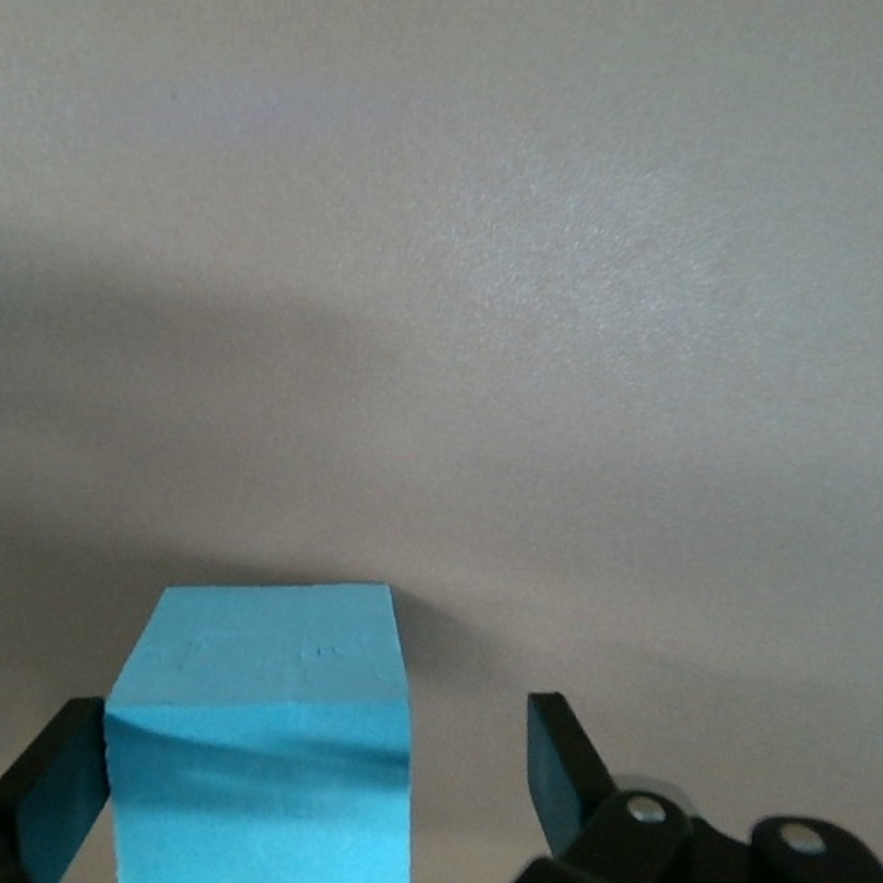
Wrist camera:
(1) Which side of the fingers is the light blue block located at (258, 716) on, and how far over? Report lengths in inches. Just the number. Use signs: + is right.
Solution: -0.4
